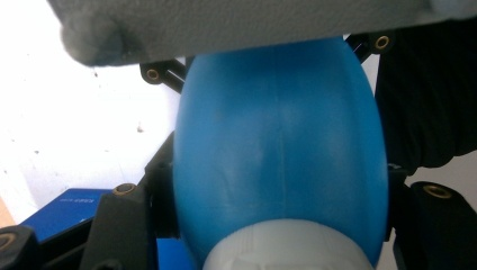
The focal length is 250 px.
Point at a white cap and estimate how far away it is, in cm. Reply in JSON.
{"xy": [280, 244], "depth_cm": 5.5}
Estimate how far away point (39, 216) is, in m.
0.28
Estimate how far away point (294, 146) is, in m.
0.06
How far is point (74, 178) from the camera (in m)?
0.33
